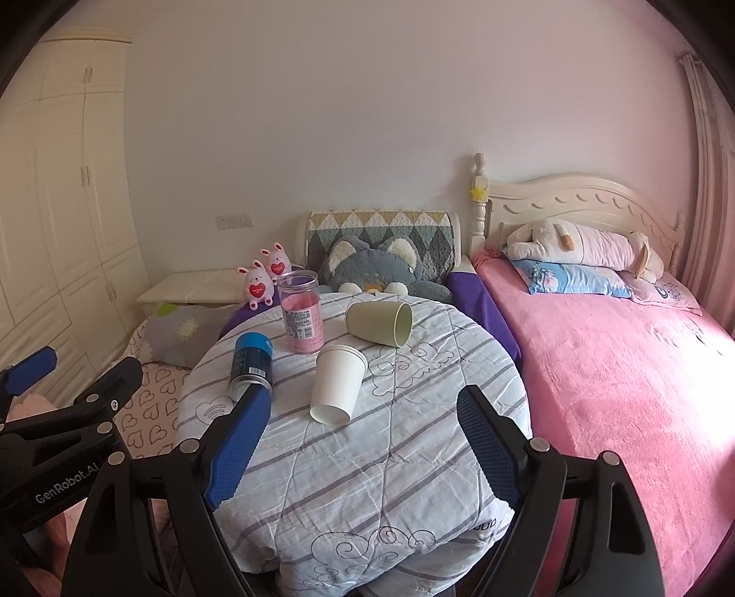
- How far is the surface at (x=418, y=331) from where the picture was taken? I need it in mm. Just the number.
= 542
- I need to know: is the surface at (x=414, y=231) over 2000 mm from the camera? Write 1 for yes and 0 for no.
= 0
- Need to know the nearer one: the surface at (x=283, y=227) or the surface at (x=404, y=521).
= surface at (x=404, y=521)
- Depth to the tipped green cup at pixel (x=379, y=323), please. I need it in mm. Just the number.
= 476
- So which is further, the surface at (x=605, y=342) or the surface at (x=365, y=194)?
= surface at (x=365, y=194)
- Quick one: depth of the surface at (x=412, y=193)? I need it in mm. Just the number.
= 1303
